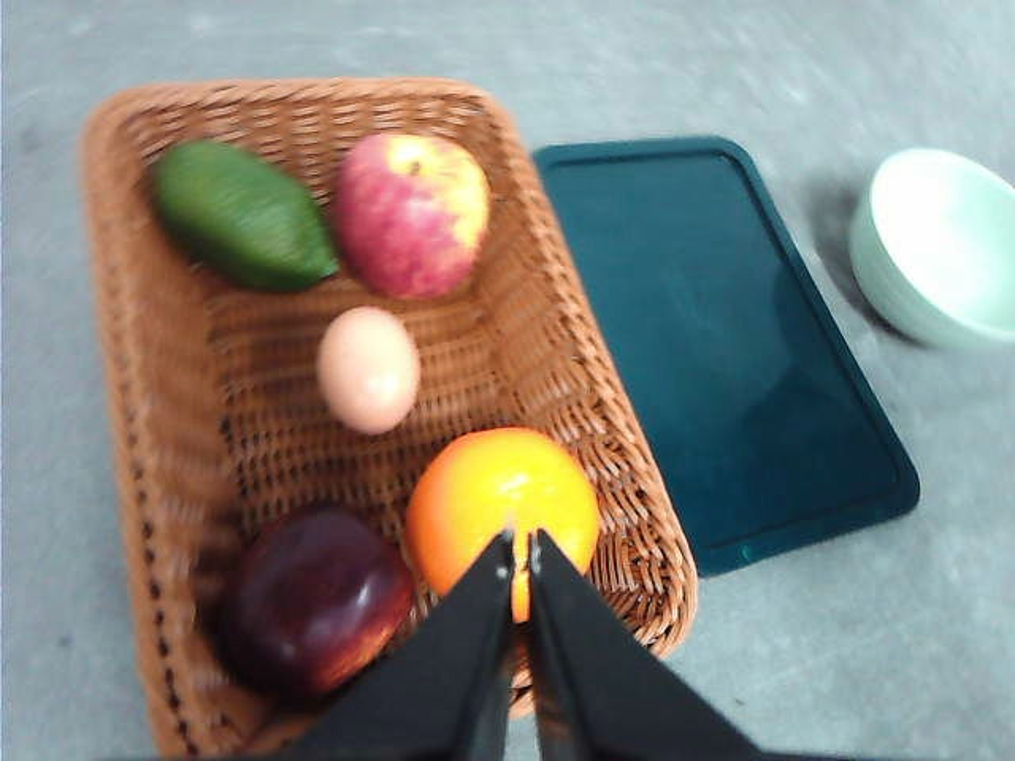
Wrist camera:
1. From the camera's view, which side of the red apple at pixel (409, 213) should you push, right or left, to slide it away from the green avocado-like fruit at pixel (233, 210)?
left
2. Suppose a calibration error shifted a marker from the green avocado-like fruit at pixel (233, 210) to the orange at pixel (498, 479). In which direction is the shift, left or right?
right
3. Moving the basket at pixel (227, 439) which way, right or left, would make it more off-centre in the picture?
left
